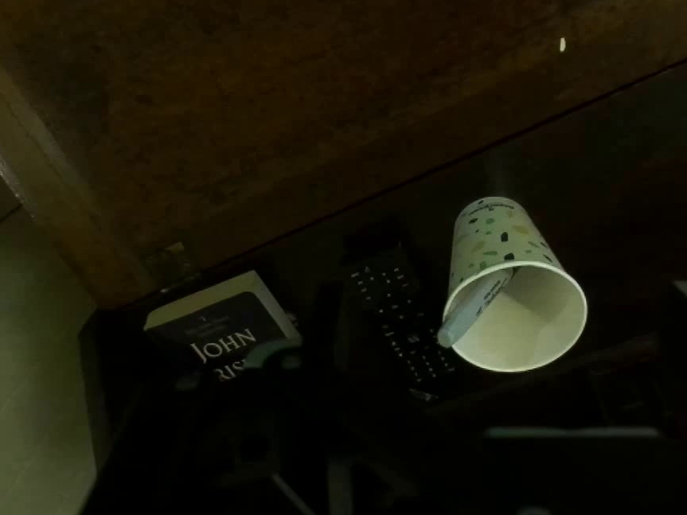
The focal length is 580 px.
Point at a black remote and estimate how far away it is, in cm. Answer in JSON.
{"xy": [398, 316], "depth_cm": 47.1}
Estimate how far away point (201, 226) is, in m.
0.464
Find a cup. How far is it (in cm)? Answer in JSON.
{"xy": [497, 241], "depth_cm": 37.2}
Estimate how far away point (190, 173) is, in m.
0.442
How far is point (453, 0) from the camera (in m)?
0.376
